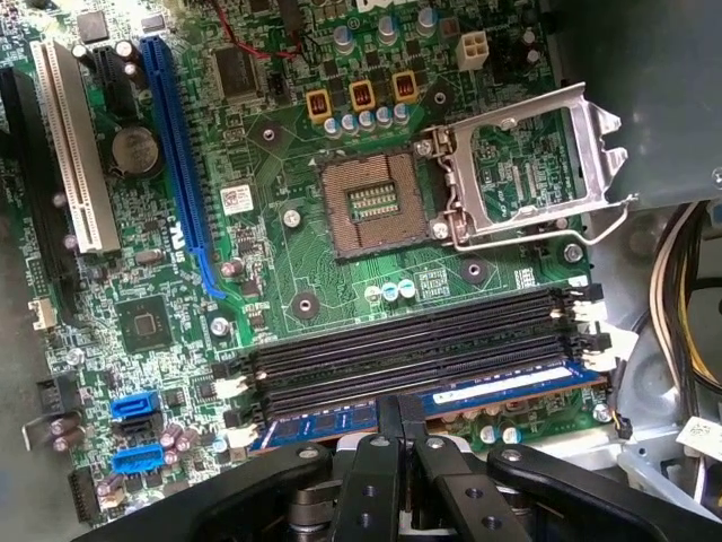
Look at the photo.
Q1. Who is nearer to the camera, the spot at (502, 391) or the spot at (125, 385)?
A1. Comparing how far the spot at (502, 391) and the spot at (125, 385) are from the camera, the nearer is the spot at (502, 391).

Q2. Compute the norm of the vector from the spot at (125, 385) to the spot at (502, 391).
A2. The real-world distance between the spot at (125, 385) and the spot at (502, 391) is approximately 16.2 centimeters.

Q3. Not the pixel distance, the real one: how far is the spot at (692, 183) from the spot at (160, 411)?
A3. Taking depth into account, the spot at (692, 183) and the spot at (160, 411) are 22.0 centimeters apart.

